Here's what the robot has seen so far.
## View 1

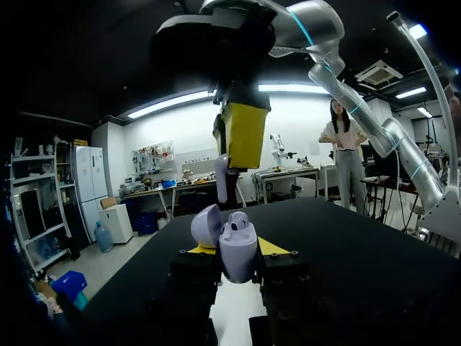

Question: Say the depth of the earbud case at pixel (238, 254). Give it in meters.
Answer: around 0.10 metres

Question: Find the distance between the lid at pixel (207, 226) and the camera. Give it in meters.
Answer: around 0.10 metres

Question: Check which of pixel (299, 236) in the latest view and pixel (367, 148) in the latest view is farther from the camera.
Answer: pixel (367, 148) in the latest view

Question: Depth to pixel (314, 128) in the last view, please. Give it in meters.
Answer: around 3.07 metres

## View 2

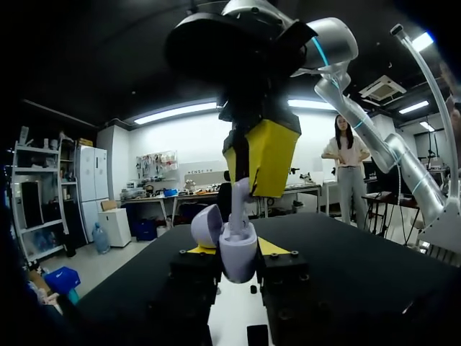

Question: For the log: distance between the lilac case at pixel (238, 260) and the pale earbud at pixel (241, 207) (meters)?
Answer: around 0.04 metres

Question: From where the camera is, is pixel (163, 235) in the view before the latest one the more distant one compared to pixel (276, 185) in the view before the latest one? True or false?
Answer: false

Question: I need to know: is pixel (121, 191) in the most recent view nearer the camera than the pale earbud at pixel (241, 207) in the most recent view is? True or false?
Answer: false

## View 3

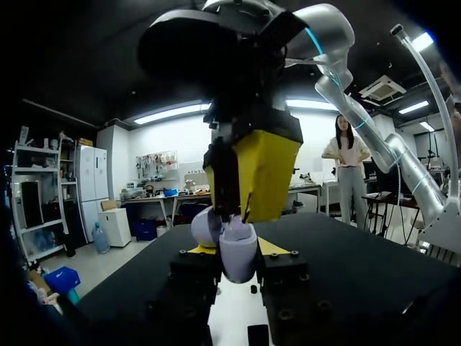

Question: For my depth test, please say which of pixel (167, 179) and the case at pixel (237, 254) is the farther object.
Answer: pixel (167, 179)

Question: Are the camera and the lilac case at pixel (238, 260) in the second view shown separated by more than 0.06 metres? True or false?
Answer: true

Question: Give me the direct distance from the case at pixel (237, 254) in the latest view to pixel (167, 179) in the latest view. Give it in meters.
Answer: around 3.41 metres

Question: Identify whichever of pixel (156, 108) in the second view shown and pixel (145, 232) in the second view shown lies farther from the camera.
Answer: pixel (156, 108) in the second view shown

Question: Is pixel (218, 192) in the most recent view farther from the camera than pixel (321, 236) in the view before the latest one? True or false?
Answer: false

